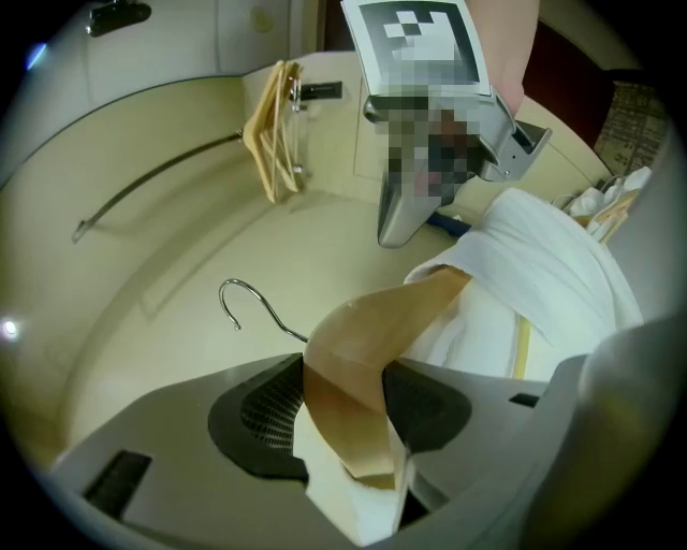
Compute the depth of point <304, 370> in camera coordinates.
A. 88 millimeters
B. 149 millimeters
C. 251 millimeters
A.
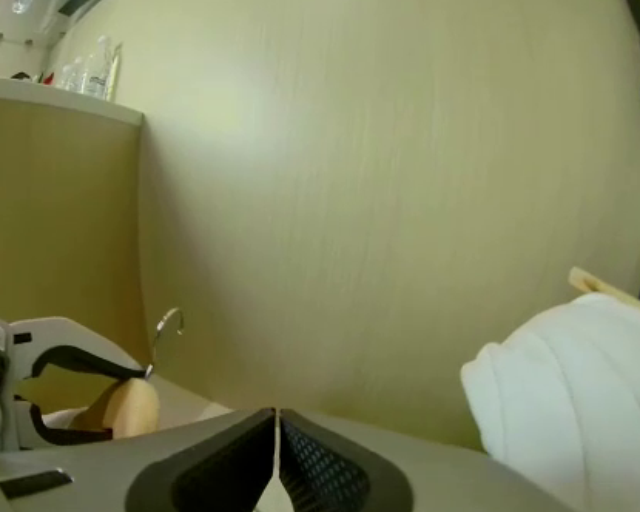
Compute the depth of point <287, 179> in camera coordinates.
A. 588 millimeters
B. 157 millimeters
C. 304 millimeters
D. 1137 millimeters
C.
